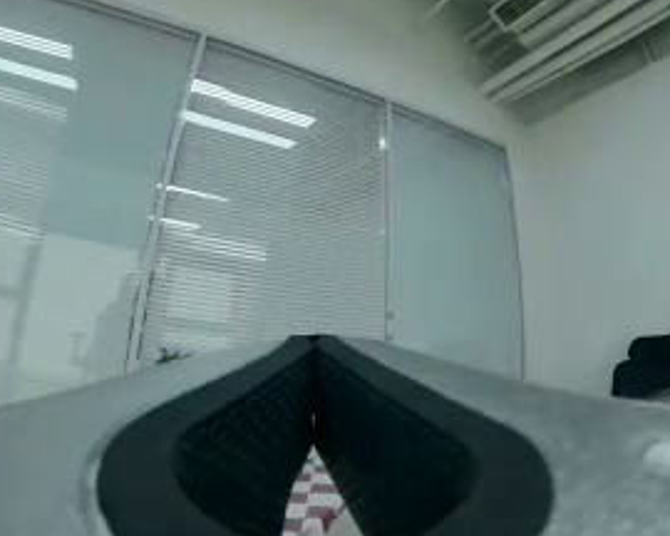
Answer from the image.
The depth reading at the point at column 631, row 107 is 6 feet.
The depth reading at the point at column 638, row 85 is 6 feet.
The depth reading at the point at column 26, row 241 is 4 feet.
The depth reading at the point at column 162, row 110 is 5 feet.
